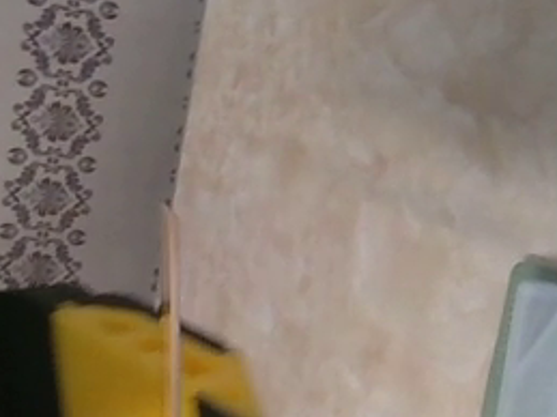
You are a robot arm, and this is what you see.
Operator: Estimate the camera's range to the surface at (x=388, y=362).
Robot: 35.5 centimetres
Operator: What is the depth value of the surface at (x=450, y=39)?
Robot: 34.7 centimetres
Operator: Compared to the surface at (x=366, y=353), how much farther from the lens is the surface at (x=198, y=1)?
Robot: 30.7 centimetres
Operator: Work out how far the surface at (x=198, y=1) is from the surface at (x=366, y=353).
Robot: 39.3 centimetres
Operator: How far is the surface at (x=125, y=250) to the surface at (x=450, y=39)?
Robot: 40.7 centimetres
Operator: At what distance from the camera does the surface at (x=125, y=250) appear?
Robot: 69.2 centimetres
